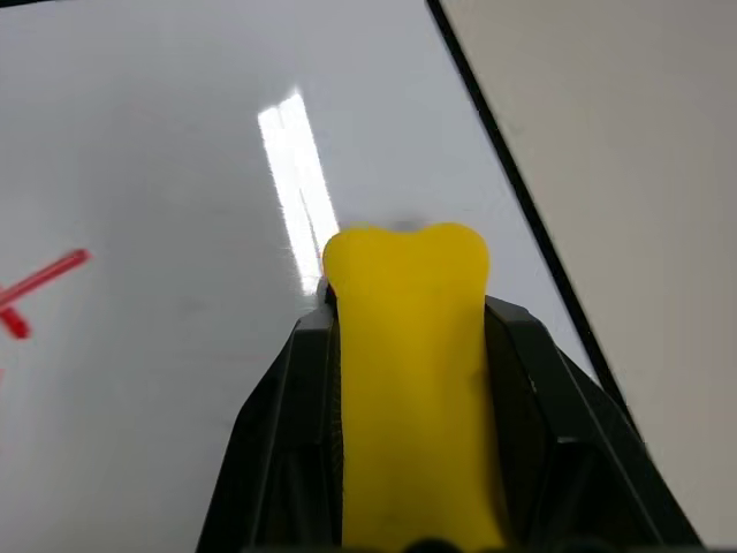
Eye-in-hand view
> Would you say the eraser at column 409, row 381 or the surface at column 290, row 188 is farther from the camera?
surface at column 290, row 188
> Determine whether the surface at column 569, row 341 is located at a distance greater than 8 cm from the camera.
yep
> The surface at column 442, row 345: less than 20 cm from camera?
yep
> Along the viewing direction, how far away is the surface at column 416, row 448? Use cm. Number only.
7.7
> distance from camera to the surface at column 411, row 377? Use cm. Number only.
8.2
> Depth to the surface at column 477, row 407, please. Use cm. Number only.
8.1
